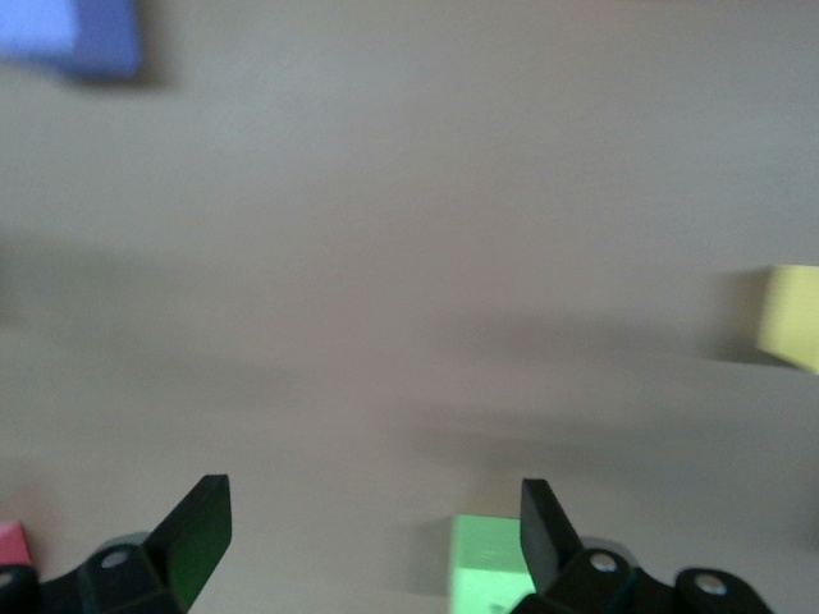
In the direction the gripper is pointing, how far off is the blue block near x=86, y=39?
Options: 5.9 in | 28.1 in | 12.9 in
5.9 in
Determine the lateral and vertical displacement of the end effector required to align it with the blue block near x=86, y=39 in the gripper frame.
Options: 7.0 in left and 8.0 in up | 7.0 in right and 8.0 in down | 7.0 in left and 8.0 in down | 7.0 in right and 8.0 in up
7.0 in left and 8.0 in up
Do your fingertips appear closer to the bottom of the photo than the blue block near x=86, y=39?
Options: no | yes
yes
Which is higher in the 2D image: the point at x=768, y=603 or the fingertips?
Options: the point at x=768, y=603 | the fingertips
the fingertips
